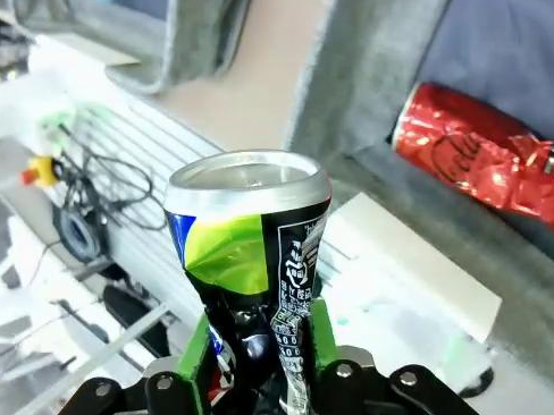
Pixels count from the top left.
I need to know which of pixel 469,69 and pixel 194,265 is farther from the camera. Pixel 469,69.
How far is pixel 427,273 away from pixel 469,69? 13.9 cm.
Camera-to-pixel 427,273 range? 25.1 cm.
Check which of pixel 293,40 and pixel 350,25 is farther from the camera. Pixel 293,40.
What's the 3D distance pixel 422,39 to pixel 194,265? 22.8 cm.
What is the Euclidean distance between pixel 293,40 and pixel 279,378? 27.4 cm.
